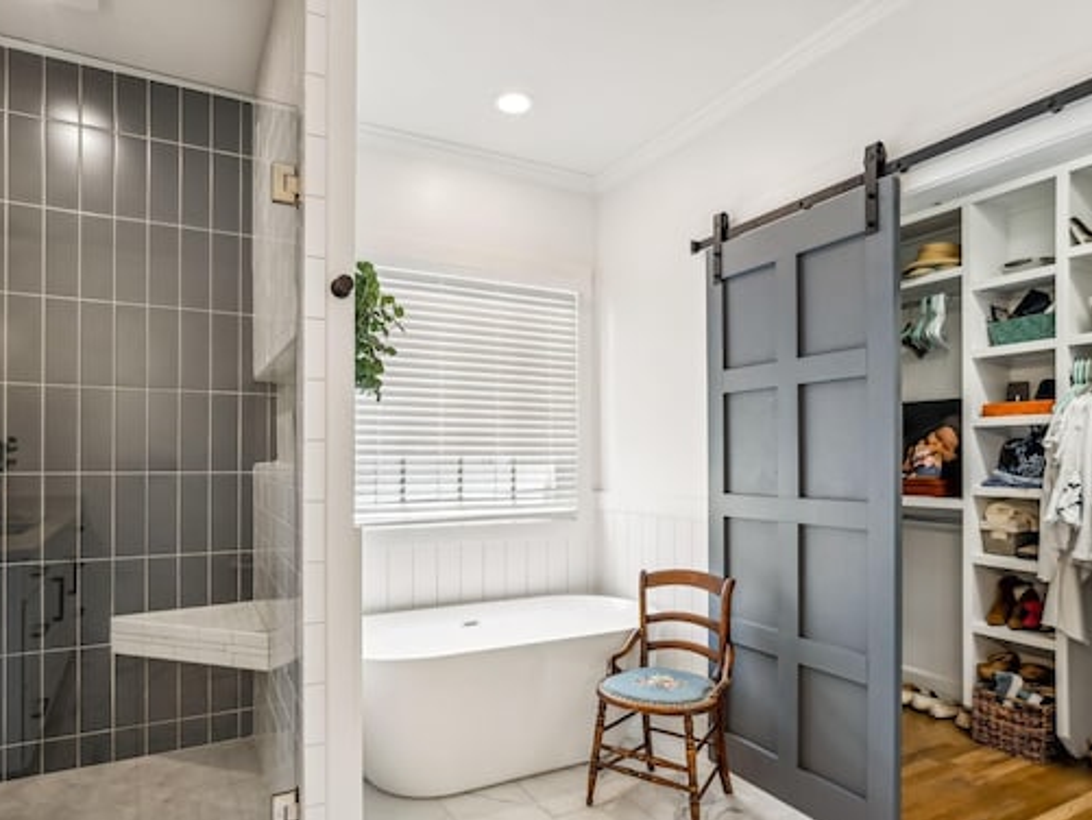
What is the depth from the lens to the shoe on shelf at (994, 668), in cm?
310.9
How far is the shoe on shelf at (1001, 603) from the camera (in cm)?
316.7
